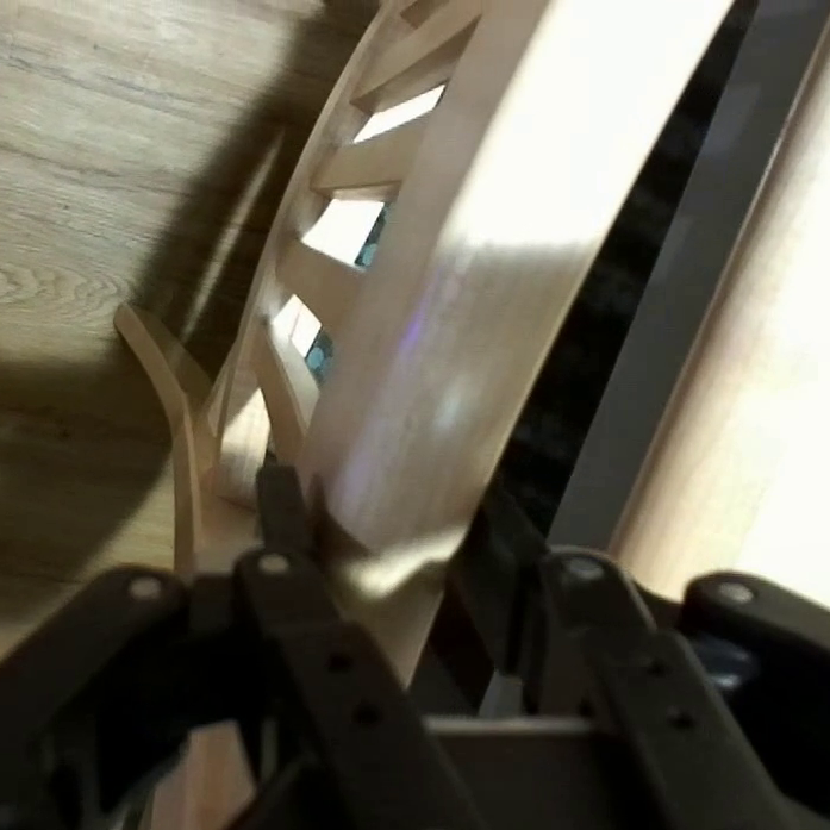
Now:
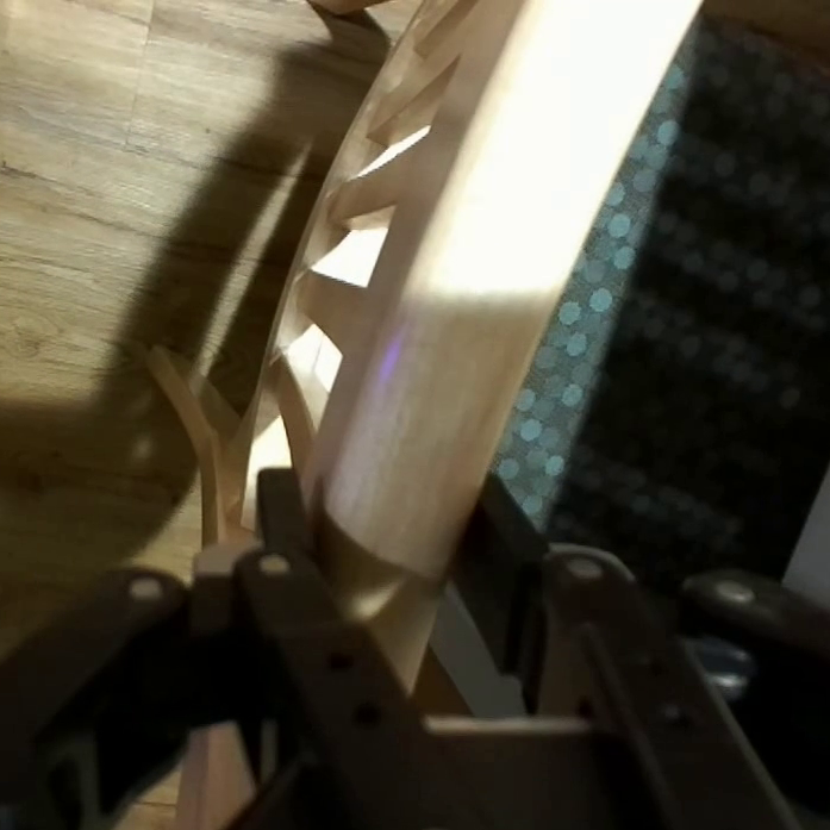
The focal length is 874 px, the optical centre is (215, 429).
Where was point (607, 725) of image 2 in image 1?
on the gripper
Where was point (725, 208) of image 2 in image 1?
hidden
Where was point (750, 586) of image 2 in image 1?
on the gripper
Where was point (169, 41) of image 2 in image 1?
out of view
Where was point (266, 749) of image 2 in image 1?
on the gripper
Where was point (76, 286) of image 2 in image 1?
out of view
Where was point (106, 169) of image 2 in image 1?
out of view
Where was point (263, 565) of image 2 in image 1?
on the gripper
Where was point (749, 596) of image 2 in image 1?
on the gripper
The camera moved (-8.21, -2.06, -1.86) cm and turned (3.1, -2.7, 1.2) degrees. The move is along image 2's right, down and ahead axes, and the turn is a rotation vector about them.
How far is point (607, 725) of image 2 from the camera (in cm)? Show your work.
Same point in image 1: it moves with the camera, so can't triangulate
Estimated depth ≈ 9.1 cm
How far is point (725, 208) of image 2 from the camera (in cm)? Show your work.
Same point in image 1: hidden, so can't triangulate
Estimated depth ≈ 56.9 cm
